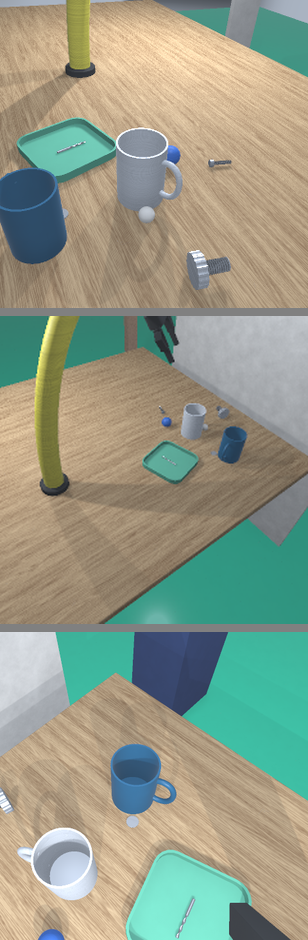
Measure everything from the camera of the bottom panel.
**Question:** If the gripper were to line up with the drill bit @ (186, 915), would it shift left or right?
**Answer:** right

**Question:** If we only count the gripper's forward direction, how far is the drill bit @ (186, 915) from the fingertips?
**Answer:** about 0.315 m

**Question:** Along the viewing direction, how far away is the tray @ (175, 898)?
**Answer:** about 0.471 m

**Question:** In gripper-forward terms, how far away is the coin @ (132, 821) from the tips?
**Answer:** about 0.396 m

